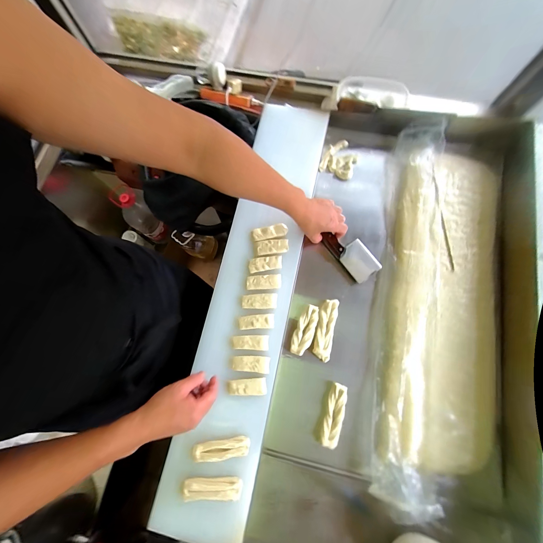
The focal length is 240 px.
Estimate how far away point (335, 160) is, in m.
0.645
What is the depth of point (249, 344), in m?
0.535
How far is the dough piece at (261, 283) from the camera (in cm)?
57.0
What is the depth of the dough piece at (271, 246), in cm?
58.8
